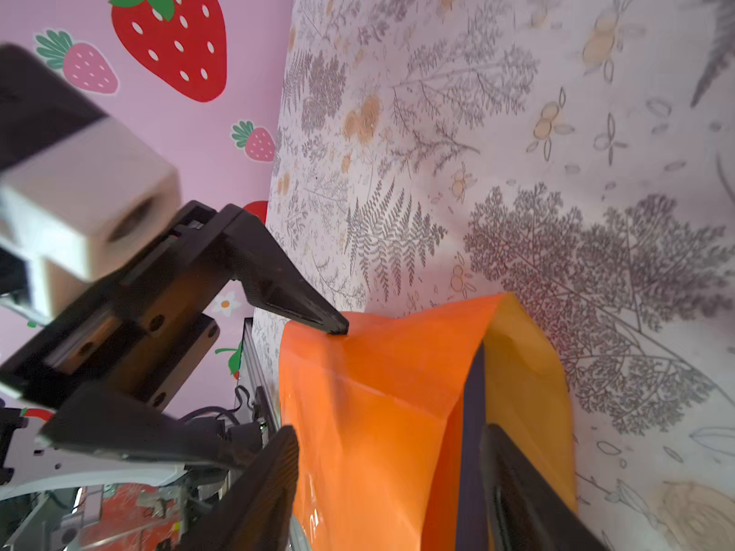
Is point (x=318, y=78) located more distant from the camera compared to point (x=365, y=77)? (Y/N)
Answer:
Y
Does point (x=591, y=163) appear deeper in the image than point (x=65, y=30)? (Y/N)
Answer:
N
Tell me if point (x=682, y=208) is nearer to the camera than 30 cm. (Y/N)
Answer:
Y
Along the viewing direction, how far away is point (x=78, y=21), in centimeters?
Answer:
50.6 cm
